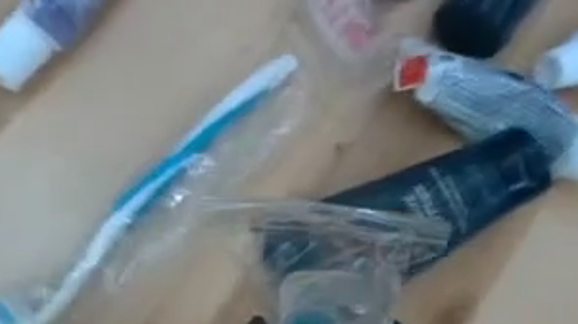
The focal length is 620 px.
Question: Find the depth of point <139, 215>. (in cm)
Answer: 21.1

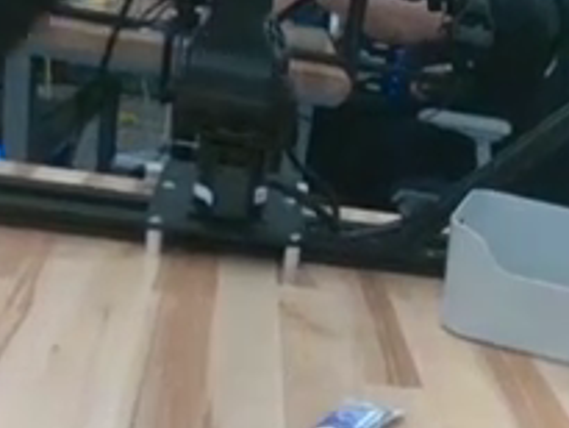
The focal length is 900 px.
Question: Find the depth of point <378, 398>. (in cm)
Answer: 53.7

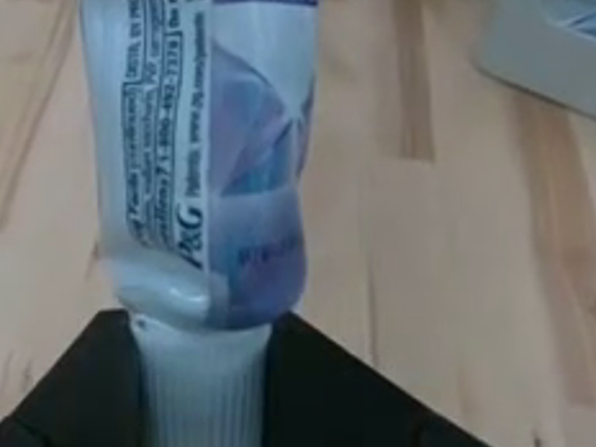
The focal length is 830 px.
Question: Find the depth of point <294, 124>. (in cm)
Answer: 8.9

